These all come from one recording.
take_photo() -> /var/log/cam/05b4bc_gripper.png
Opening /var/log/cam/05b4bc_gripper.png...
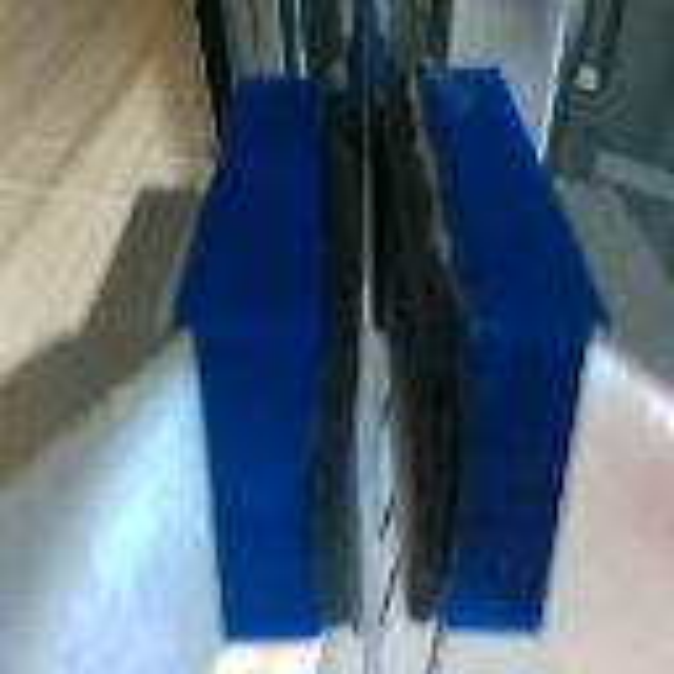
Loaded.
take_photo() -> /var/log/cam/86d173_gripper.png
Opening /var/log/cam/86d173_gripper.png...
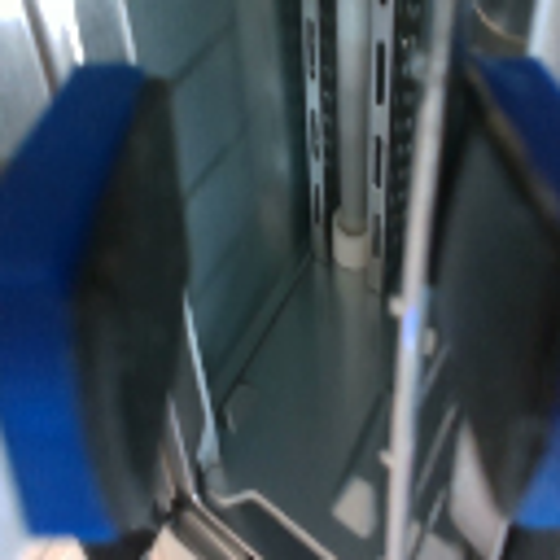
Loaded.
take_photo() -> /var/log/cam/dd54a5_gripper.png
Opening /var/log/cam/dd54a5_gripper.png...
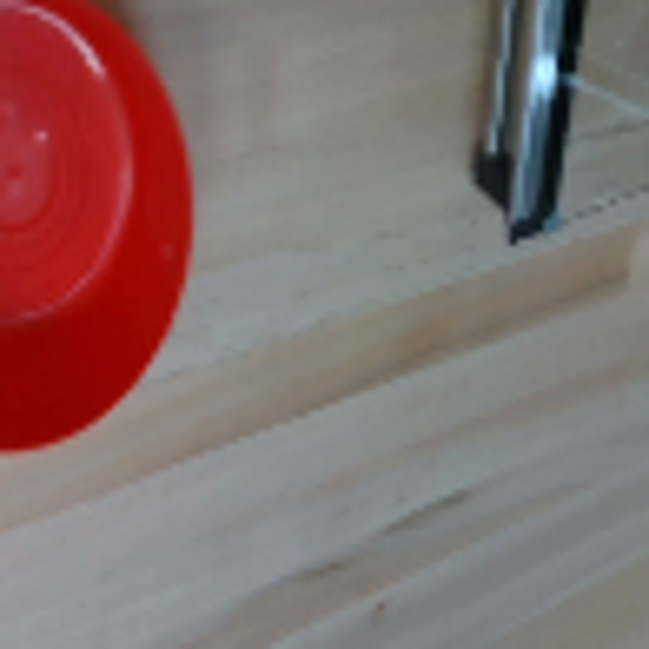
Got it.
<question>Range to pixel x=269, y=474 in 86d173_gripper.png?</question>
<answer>~6.6in</answer>
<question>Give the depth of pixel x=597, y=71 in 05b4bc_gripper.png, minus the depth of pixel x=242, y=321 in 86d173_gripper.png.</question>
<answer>3.3in</answer>
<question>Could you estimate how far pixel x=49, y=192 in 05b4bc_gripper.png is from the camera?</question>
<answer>~6.8in</answer>
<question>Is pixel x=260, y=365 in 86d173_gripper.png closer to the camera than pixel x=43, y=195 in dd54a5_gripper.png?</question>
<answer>yes</answer>
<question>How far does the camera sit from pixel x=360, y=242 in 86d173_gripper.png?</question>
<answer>~7.8in</answer>
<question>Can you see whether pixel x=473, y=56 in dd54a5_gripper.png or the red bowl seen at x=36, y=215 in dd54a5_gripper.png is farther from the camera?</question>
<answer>pixel x=473, y=56 in dd54a5_gripper.png</answer>
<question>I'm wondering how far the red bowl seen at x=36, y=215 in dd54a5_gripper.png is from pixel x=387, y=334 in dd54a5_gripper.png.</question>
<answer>~7.1in</answer>
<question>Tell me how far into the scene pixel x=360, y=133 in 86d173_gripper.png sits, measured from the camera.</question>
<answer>~7.1in</answer>
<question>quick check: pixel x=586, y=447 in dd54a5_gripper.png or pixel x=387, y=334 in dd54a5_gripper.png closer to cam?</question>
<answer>pixel x=387, y=334 in dd54a5_gripper.png</answer>
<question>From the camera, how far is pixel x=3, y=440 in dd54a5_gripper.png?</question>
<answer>~12.4in</answer>
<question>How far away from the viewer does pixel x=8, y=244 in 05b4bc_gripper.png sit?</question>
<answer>~6.4in</answer>
